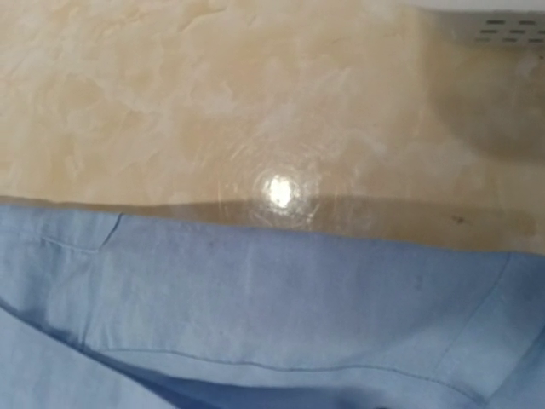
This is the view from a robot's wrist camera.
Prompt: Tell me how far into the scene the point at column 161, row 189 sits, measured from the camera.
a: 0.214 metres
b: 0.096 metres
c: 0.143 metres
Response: a

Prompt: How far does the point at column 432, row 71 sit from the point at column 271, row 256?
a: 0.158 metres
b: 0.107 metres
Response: b

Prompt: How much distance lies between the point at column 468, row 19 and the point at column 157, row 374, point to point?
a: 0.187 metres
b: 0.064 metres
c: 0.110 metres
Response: a

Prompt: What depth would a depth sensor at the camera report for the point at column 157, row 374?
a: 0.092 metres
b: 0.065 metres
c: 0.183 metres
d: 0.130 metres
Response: c

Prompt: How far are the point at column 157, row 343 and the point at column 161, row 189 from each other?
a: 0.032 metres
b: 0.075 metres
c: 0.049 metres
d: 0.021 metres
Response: b

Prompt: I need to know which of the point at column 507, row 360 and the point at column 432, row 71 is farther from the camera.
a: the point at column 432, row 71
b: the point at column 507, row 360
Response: a

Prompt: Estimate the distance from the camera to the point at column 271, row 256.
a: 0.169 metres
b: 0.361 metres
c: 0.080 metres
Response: a

